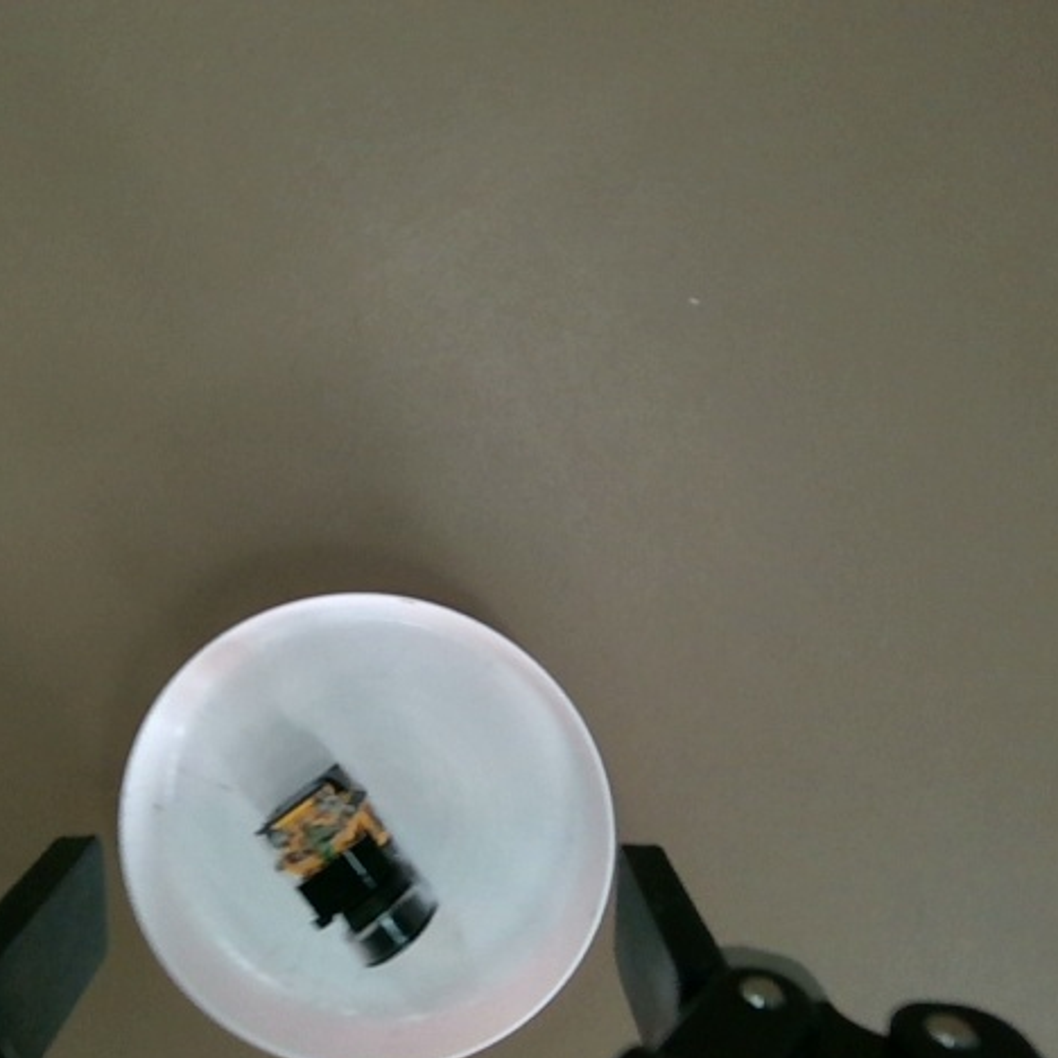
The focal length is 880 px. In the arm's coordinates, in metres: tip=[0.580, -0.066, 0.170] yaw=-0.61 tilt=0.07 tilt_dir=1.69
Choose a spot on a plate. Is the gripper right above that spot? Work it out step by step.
Plate: at (487, 758)
Going straight down, the gripper lands at: (414, 675)
Offset right in the image ≈ 0.027 m
Offset up in the image ≈ -0.032 m
Image right, in the arm's axes = (cos(yaw), sin(yaw)) = (cos(-0.61), sin(-0.61)) = (0.820, -0.573)
Image up, in the arm's axes = (-sin(yaw), cos(yaw)) = (0.573, 0.820)
Move = offset right × image right + offset up × image up = 0.027 × (0.820, -0.573) + (-0.032) × (0.573, 0.820) = (0.004, -0.042) m
Target = tip + move = (0.580, -0.066) + (0.004, -0.042) = (0.584, -0.108) m
Length of the move = √(0.004² + (-0.042)²) = 0.042 m
Lined up (within 0.02 m)? 0.042 ≥ 0.02, so no
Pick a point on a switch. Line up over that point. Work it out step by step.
Switch: at (349, 862)
Going straight down, the gripper lands at: (414, 675)
Offset right in the image ≈ -0.022 m
Offset up in the image ≈ -0.062 m
Image right, in the arm's axes = (cos(yaw), sin(yaw)) = (cos(-0.61), sin(-0.61)) = (0.820, -0.573)
Image up, in the arm's axes = (-sin(yaw), cos(yaw)) = (0.573, 0.820)
Move = offset right × image right + offset up × image up = -0.022 × (0.820, -0.573) + (-0.062) × (0.573, 0.820) = (-0.054, -0.038) m
Target = tip + move = (0.580, -0.066) + (-0.054, -0.038) = (0.526, -0.104) m
Length of the move = √((-0.054)² + (-0.038)²) = 0.066 m
Lined up to begin with (within 0.02 m)? 0.066 ≥ 0.02, so no
